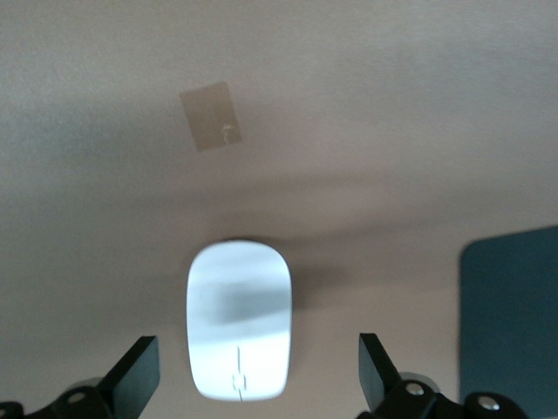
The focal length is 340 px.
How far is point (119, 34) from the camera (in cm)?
15.4
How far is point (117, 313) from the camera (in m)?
0.203
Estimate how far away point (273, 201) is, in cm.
18.5
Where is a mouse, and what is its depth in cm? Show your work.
Pixel: (239, 288)
Endpoints: (187, 320), (291, 320)
Span in the image = 291 − 187 = 104 px
Actual span ≈ 5.9 cm
Distance = focal length × actual span / span in the image = 340 × 5.9 / 104 = 19.3 cm
